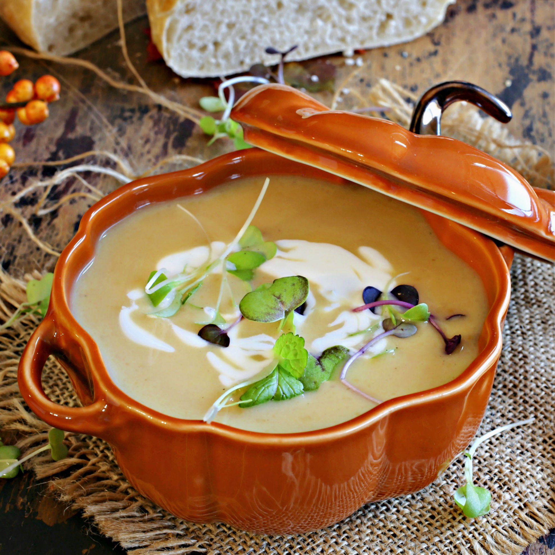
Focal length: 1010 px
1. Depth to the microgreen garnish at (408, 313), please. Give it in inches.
The microgreen garnish at (408, 313) sits about 11.2in away.
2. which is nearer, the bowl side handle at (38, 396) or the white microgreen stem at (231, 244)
The bowl side handle, it seems.
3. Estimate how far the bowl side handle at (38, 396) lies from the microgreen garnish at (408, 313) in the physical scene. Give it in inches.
About 4.1in, straight-line.
